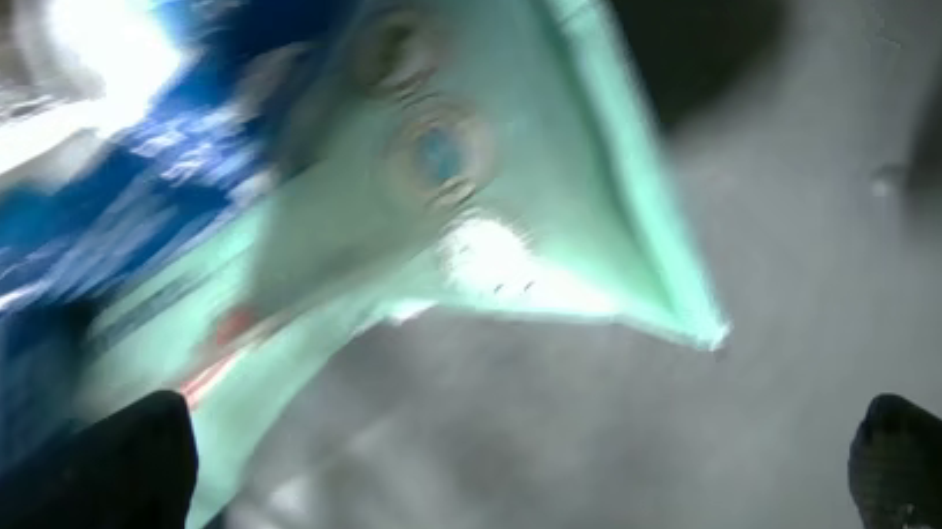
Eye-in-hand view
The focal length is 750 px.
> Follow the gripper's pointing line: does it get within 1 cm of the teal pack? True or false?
false
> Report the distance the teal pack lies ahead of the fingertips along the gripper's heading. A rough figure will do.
Approx. 1 cm.
